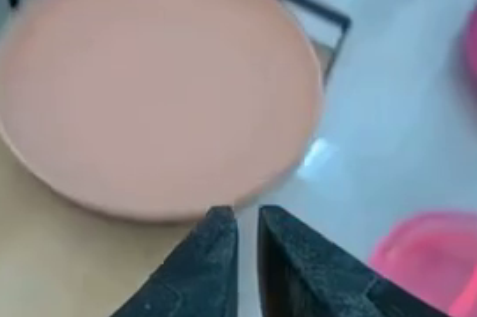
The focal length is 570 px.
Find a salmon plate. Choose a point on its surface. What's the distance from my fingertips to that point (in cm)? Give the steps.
Where the fingertips would meet: pixel (249, 236), depth ≈ 11.0 cm
Salmon plate: pixel (157, 87), depth ≈ 37.8 cm
Ahead = object depth - fingertip depth = 37.8 - 11.0 = 26.8 cm
Right of the fingertips ≈ -3.6 cm
Down from the fingertips ≈ -5.2 cm
Total distance = sqrt(ahead^2 + right^2 + down^2) = sqrt(26.8^2 + (-3.6)^2 + (-5.2)^2) = 27.5 cm
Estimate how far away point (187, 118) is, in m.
0.366
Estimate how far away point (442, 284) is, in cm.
47.5
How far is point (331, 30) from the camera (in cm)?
60.4
